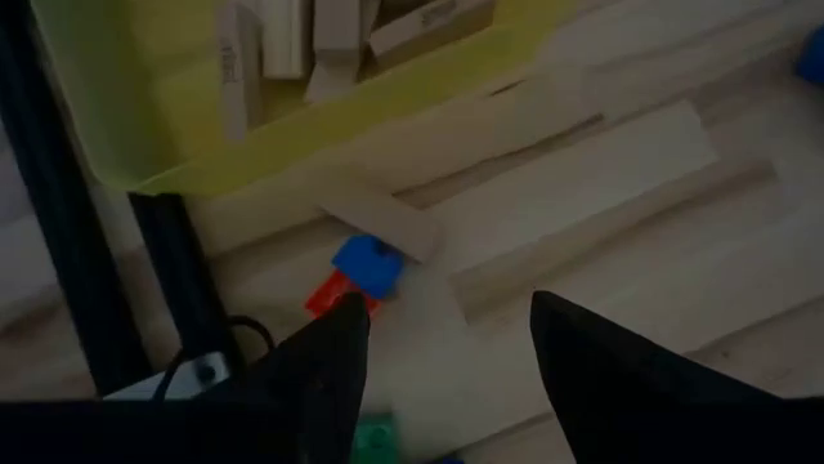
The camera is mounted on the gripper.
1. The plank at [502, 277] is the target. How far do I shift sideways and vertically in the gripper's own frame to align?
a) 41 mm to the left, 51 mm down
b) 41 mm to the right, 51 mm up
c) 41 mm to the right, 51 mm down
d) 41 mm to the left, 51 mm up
c) 41 mm to the right, 51 mm down
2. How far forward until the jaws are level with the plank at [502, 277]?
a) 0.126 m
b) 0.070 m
a) 0.126 m
